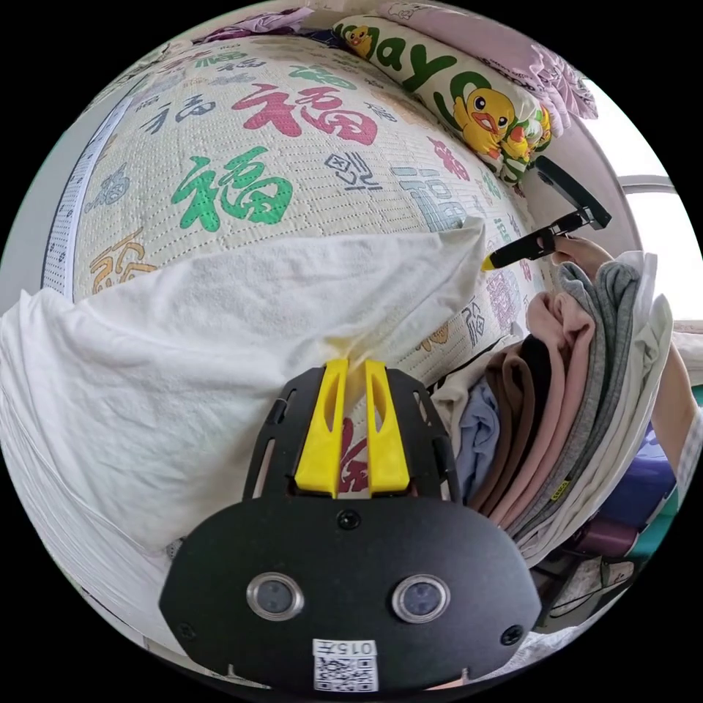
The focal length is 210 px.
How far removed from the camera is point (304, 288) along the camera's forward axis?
0.113 m

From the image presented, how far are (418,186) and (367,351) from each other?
184 millimetres

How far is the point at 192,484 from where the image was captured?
0.081 m

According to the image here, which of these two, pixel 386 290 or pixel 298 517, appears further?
pixel 386 290

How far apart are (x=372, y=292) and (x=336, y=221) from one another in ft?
0.181

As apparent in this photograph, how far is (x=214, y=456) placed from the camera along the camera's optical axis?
0.289ft

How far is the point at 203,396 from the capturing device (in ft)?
0.284

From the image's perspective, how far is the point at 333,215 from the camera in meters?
0.118

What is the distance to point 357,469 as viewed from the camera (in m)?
0.133

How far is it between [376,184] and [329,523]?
213mm

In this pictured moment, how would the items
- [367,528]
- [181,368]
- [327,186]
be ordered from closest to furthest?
1. [367,528]
2. [181,368]
3. [327,186]

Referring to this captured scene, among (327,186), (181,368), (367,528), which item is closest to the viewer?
(367,528)

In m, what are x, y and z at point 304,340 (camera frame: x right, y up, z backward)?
(-0.029, 0.011, -0.118)

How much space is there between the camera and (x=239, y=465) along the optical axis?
95 mm

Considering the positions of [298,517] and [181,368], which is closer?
[298,517]

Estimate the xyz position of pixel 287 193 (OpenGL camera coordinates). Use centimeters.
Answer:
(-4.3, 10.5, -10.2)

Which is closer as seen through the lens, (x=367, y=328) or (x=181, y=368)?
(x=181, y=368)

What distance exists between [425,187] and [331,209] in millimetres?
133

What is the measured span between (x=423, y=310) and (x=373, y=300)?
49 millimetres

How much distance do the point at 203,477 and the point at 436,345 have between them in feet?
0.626

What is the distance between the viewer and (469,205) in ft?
0.701

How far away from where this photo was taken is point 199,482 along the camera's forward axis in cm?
8.3

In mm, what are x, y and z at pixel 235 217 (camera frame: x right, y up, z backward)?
(-69, 81, -89)
